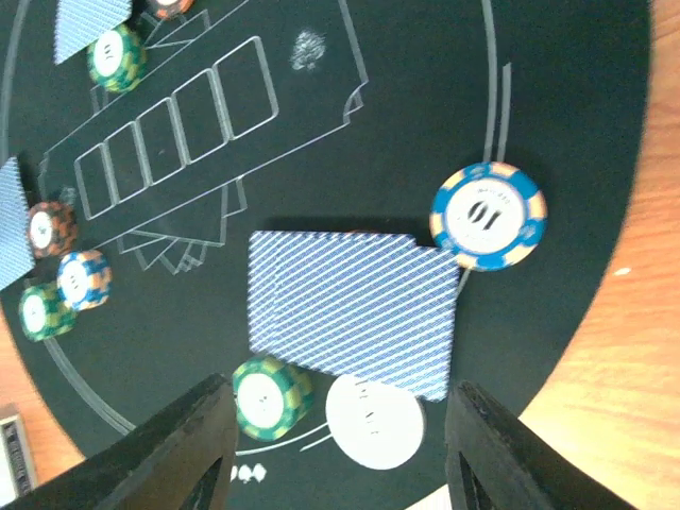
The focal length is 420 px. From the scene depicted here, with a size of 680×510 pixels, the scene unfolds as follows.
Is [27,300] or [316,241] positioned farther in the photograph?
[27,300]

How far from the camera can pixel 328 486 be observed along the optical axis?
208 mm

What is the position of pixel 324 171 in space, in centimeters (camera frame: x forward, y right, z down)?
(20.1, -0.8, -4.0)

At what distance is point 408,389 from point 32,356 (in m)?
0.33

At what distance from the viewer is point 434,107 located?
174 mm

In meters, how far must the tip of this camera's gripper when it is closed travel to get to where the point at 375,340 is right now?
0.09

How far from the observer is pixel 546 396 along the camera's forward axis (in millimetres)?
160

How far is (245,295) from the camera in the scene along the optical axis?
22.8cm

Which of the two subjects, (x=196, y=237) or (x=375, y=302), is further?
(x=196, y=237)

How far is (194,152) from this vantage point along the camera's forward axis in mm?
242

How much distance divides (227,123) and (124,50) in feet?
0.28

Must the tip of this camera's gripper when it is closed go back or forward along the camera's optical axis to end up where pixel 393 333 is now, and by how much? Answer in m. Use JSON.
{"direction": "forward", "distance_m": 0.083}

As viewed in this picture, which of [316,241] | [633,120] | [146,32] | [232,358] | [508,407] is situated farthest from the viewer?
[146,32]

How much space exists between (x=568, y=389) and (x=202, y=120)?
22.4 cm

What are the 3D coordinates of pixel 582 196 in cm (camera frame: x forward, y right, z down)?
(15.0, 8.8, -2.1)

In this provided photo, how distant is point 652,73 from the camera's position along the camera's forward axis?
139 mm

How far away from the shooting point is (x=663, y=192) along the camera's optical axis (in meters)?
0.14

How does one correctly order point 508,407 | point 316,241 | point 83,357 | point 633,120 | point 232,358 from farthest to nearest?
point 83,357
point 232,358
point 316,241
point 508,407
point 633,120

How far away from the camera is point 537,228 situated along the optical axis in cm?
14.9

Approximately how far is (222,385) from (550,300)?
12.7 cm

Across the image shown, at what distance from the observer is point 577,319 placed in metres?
0.15

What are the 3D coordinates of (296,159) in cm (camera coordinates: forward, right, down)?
(20.8, -2.2, -4.7)

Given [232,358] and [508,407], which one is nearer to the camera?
[508,407]

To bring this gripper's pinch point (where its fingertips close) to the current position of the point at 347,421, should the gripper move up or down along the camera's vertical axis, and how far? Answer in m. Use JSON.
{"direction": "down", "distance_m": 0.045}

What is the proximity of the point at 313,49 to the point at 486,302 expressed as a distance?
14.3 centimetres

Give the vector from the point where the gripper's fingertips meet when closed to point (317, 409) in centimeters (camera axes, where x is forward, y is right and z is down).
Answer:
(11.4, -1.3, 4.5)

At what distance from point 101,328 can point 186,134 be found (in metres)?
0.15
